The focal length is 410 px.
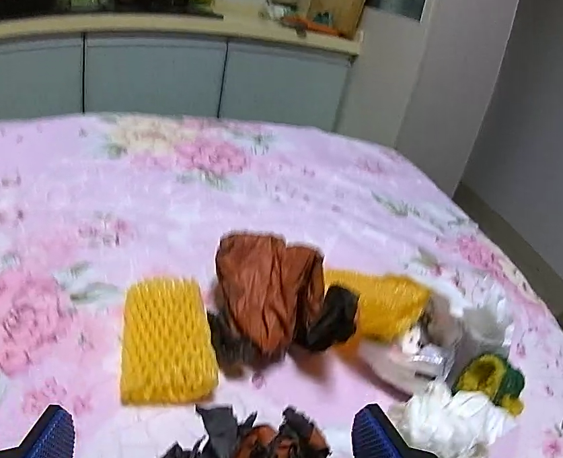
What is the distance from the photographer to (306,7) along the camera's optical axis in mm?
1368

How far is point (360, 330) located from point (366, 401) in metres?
0.041

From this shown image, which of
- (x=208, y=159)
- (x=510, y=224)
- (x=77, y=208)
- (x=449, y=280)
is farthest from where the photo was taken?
(x=510, y=224)

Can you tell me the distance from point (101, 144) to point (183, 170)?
0.097 m

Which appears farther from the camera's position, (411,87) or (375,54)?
(375,54)

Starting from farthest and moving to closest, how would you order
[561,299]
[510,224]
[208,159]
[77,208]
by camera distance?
1. [510,224]
2. [561,299]
3. [208,159]
4. [77,208]

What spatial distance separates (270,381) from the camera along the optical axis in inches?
8.53

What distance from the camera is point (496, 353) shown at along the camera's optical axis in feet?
0.718

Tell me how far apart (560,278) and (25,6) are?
8.281 ft

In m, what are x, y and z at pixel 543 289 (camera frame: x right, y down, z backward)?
(1.400, 0.238, -1.862)

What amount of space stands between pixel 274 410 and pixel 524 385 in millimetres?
199

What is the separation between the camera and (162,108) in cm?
104.3

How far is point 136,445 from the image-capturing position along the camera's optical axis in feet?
0.532

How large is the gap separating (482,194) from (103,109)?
2.203 meters

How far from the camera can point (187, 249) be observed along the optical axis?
0.963ft

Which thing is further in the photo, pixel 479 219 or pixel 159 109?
pixel 479 219

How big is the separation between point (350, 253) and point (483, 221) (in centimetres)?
232.7

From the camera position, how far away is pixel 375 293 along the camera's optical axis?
23.7cm

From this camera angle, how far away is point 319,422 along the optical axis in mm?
201

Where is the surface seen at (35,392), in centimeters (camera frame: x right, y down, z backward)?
(-12.2, 7.9, -16.8)

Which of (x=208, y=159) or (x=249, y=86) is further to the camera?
(x=249, y=86)

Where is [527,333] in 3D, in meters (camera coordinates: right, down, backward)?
(0.220, 0.078, -0.310)

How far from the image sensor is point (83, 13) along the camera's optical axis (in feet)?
2.789
